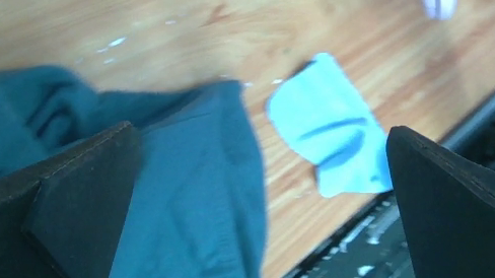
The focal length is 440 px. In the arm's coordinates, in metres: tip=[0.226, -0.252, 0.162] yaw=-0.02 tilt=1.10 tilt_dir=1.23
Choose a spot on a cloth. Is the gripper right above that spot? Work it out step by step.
Cloth: at (319, 112)
Where the gripper would land: (155, 129)
Gap right in the picture ≈ 0.152 m
Gap up in the picture ≈ 0.018 m
Picture right, in the arm's axes = (cos(yaw), sin(yaw)) = (cos(-0.02), sin(-0.02)) = (1.000, -0.020)
Picture up, in the arm's axes = (-sin(yaw), cos(yaw)) = (0.020, 1.000)
Move = gap right × picture right + gap up × picture up = 0.152 × (1.000, -0.020) + 0.018 × (0.020, 1.000) = (0.152, 0.015) m
Target = tip + move = (0.226, -0.252) + (0.152, 0.015) = (0.378, -0.237) m
Length of the move = √(0.152² + 0.015²) = 0.153 m
Lined up (within 0.02 m)? 0.153 ≥ 0.02, so no
